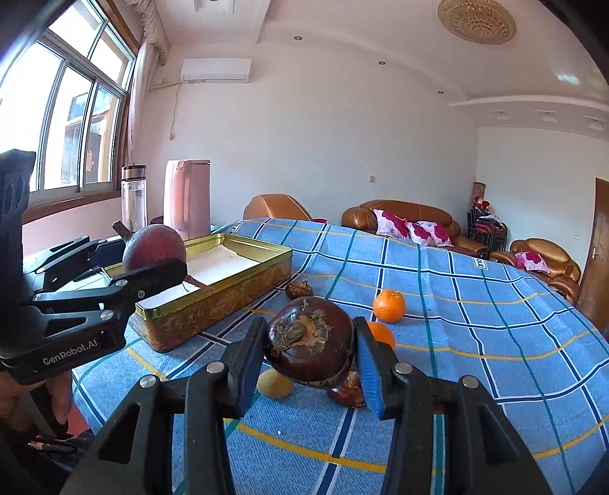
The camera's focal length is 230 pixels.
As seen in the photo, which lies farther from the camera: the dark brown mangosteen at (310, 341) or the tin at (228, 301)?
tin

Tell me the distance between the camera and the spot at pixel (326, 206). (in cm)
283

How far apart are the dark brown mangosteen at (310, 341) and the small yellow fruit at (274, 385) in real space, point to point? (in cm)
10

is the small yellow fruit at (274, 385) further away than 30 cm from cam
True or false?
False.

Please identify which of the spot at pixel (397, 178) and the spot at pixel (280, 108) is nearest the camera.
spot at pixel (280, 108)

